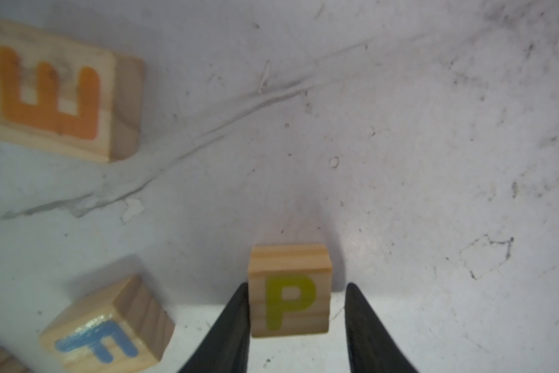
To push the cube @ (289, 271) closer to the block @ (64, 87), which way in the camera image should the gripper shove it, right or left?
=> Left.
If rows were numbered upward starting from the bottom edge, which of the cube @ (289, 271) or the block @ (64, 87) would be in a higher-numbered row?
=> The block.
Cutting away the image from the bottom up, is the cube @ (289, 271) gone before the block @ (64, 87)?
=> Yes.
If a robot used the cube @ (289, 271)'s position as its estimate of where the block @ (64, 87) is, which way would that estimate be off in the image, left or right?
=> Right.
